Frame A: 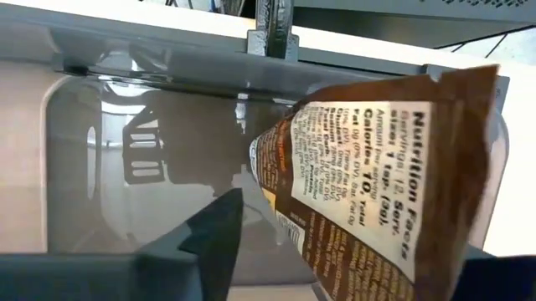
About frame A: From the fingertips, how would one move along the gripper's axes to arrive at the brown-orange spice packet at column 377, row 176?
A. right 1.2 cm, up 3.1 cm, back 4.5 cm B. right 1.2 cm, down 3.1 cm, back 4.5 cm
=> A
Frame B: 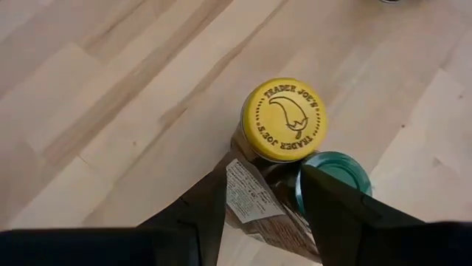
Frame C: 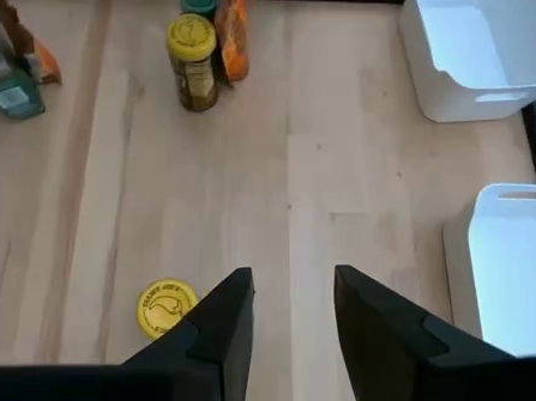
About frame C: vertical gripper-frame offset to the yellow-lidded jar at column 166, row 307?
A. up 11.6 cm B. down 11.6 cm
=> B
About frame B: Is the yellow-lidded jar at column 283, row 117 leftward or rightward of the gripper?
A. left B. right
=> B
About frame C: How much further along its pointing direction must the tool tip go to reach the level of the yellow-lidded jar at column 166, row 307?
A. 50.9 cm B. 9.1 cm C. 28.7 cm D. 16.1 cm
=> D
